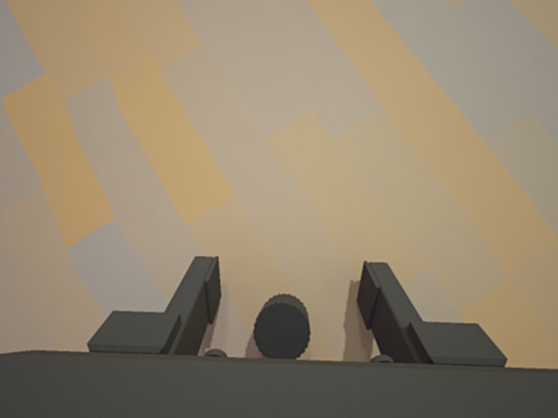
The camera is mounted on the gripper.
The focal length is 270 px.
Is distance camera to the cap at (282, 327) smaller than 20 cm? Yes
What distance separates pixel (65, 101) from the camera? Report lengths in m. 0.136 m
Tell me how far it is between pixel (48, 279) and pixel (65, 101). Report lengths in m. 0.088 m
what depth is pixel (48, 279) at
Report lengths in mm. 124 mm
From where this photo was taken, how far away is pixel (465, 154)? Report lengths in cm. 11.8 cm
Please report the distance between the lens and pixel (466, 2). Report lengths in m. 0.128 m
